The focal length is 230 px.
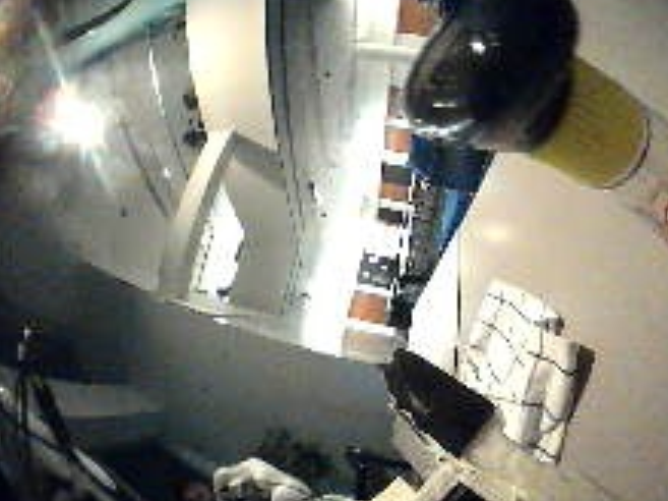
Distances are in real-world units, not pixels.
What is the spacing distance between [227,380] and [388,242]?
454.5cm

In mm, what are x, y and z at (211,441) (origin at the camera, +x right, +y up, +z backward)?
(-1598, -2153, -2088)

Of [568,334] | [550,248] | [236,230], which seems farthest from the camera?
[236,230]

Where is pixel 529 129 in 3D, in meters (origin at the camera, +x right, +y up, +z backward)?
(0.040, 0.029, -0.037)

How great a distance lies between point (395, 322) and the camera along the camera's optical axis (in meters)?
2.929

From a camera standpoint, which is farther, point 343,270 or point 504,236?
point 343,270

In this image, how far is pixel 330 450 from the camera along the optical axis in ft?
6.120

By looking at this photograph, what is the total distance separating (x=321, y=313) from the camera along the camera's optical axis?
5227 millimetres

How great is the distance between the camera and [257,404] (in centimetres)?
215.7

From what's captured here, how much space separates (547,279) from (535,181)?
0.200 meters

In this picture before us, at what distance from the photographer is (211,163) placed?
3519mm

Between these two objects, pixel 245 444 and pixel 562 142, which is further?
pixel 245 444

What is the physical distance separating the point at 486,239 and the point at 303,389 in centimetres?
227.5

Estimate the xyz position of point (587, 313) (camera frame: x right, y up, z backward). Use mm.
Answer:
(268, -58, -149)

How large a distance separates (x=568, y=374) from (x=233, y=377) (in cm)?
286.2

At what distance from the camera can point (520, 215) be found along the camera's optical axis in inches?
14.39

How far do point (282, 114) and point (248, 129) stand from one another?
62.4cm

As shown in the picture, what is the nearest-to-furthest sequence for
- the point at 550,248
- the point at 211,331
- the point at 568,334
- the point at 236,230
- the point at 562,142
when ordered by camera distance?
1. the point at 562,142
2. the point at 568,334
3. the point at 550,248
4. the point at 211,331
5. the point at 236,230

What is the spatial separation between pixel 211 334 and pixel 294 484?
244.3cm

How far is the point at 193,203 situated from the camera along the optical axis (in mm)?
3315

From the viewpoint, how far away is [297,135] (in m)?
3.758

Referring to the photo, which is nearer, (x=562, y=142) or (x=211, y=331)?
(x=562, y=142)

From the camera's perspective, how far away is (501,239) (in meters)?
0.433
